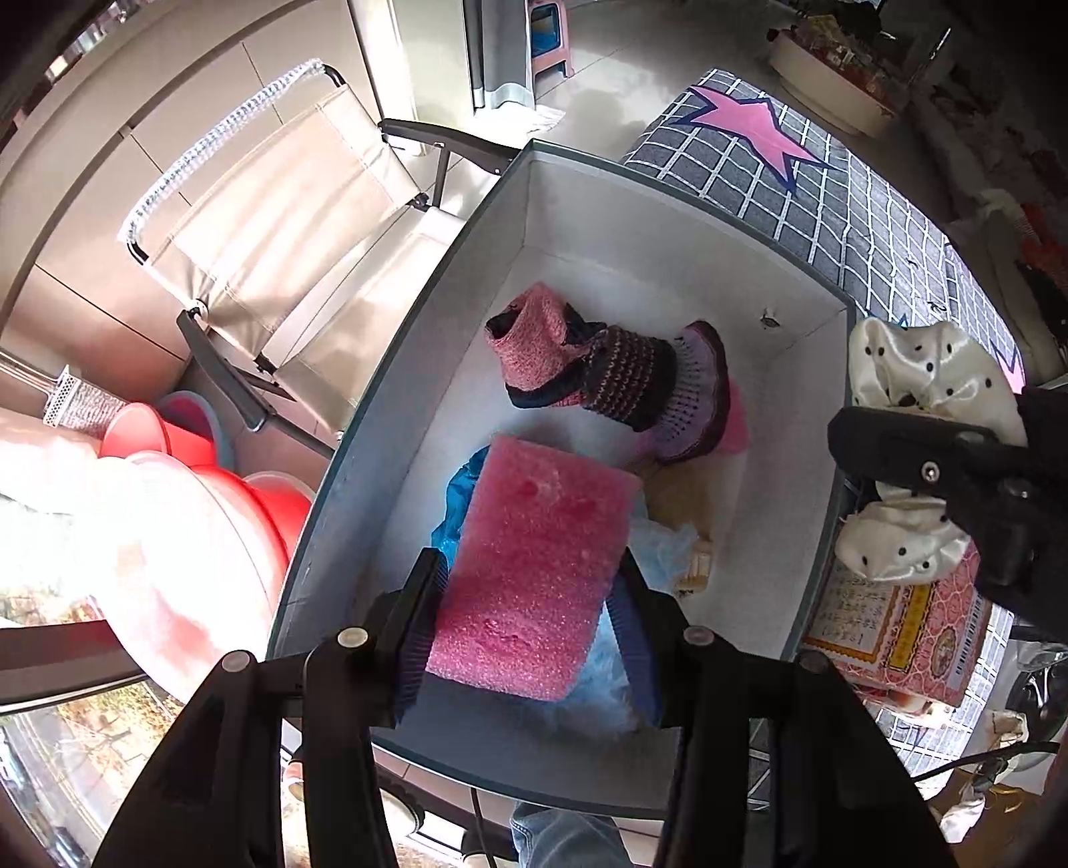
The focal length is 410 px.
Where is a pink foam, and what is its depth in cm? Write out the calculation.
Position in the image: (543, 541)
Edge pixels: (458, 551), (607, 593)
Apparent size = √((607 − 458)² + (593 − 551)²) = 155 px
True size ≈ 4.1 cm
Distance = focal length × true size ÷ apparent size = 410 × 4.1 ÷ 155 = 10.8 cm
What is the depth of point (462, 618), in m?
0.100
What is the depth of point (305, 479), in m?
0.780
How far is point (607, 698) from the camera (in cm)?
16.9
